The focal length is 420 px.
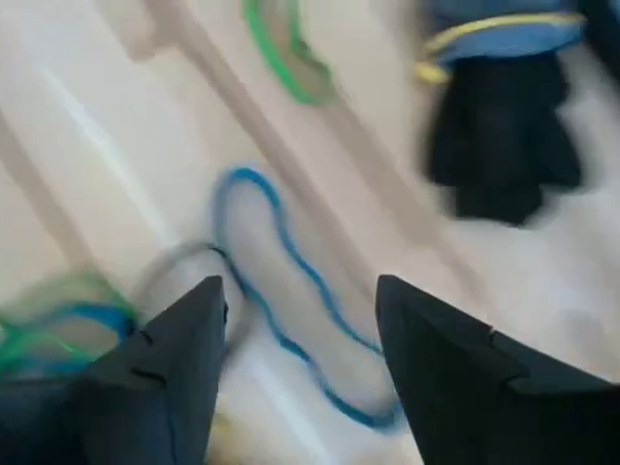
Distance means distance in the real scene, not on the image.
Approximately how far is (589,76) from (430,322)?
0.264 m

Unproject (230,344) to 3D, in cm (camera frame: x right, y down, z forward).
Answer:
(-4.3, 6.0, 22.3)

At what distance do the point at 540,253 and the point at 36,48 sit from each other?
1.017 ft

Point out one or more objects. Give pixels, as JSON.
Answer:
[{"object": "blue rubber band", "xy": [296, 305]}]

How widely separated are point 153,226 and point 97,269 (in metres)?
0.037

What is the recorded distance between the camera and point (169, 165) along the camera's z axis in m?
0.223

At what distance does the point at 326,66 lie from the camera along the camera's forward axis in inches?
9.56

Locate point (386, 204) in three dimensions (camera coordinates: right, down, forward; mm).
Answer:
(43, -16, 245)

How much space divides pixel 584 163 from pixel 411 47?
113 millimetres

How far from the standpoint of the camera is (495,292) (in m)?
0.255

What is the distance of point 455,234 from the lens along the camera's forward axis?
25.2cm

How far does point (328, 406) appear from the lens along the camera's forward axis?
9.14 inches

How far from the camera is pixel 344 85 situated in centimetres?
24.4

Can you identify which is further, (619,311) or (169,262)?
(619,311)

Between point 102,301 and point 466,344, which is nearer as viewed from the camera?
point 466,344

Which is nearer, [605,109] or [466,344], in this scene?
[466,344]

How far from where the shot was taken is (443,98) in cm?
24.6

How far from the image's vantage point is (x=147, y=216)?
0.219m
